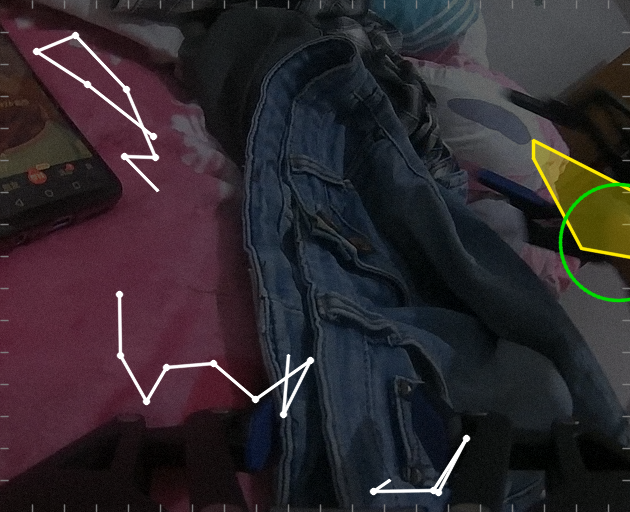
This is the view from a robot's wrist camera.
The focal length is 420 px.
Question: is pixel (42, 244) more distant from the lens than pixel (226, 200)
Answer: no

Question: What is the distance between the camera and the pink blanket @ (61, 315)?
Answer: 106 mm from the camera.

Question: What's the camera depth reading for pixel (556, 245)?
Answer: The depth is 284 mm.

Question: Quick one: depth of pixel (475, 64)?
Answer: Maybe 673 mm.

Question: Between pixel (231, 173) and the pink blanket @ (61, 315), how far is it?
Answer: It's about 142 mm.

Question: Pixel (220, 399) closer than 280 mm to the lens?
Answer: yes

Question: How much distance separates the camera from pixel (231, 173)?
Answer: Somewhere near 230 mm.

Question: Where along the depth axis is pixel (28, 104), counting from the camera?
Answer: It's roughly 136 mm from the lens.

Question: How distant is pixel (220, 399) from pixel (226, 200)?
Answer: 111 mm or so.

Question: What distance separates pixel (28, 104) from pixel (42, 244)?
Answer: About 71 mm apart.

